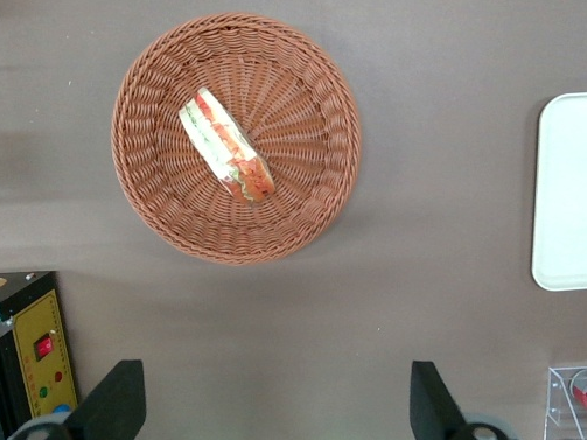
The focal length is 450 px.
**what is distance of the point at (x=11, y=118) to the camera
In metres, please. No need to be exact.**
The camera is 0.60 m from the point at (x=11, y=118).

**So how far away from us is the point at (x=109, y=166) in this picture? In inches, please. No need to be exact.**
Roughly 24 in.

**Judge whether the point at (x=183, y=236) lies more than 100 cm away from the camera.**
nope

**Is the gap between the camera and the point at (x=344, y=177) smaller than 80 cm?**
yep

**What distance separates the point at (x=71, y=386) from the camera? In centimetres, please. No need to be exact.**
65 cm or so.

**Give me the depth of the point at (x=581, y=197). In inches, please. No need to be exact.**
Approximately 23 in.

